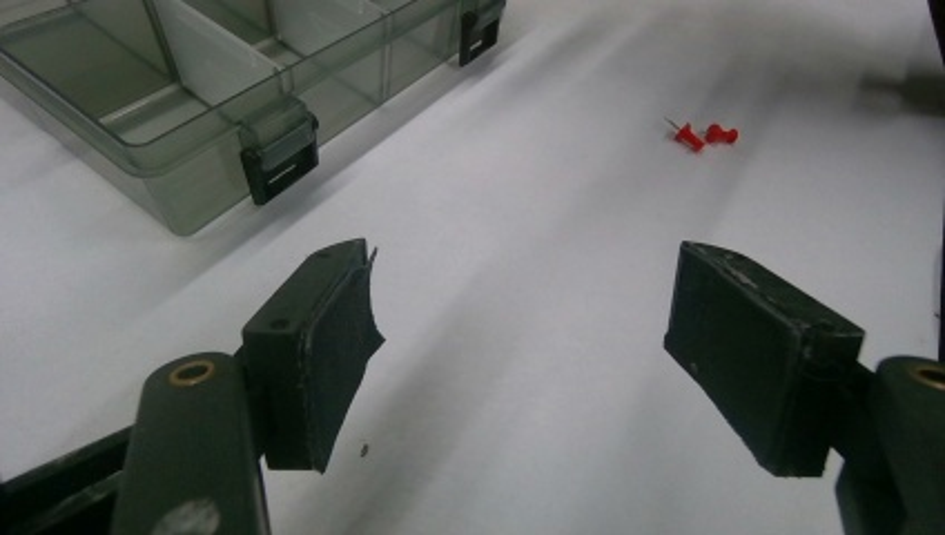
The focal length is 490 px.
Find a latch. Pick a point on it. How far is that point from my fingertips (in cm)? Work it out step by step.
Where the fingertips would meet: pixel (515, 276), depth ≈ 11.2 cm
Latch: pixel (277, 132), depth ≈ 14.8 cm
Ahead = object depth - fingertip depth = 14.8 - 11.2 = 3.6 cm
Right of the fingertips ≈ -7.0 cm
Down from the fingertips ≈ -4.3 cm
Distance = sqrt(ahead^2 + right^2 + down^2) = sqrt(3.6^2 + (-7.0)^2 + (-4.3)^2) = 9.0 cm
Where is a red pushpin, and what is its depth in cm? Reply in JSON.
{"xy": [687, 139], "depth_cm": 22.7}
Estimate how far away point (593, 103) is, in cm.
23.7
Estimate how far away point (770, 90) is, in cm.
27.4
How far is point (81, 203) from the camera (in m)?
0.156
